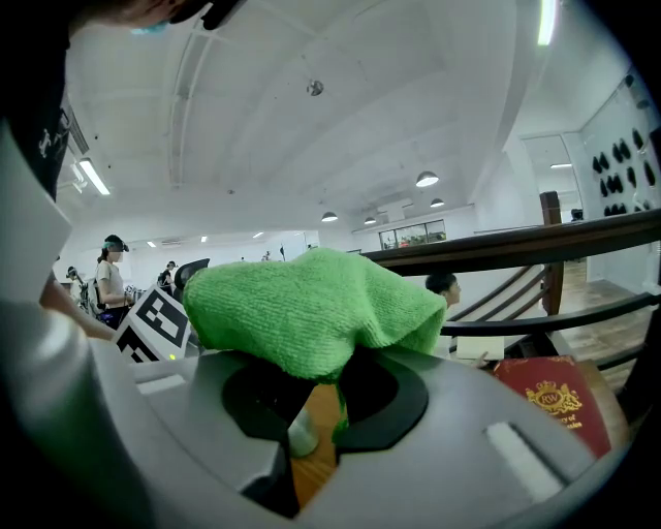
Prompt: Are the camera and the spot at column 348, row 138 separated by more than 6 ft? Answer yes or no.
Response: yes

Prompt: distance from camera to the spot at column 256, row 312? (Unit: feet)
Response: approximately 0.2 ft

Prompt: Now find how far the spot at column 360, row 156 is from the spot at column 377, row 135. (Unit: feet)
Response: approximately 2.3 ft

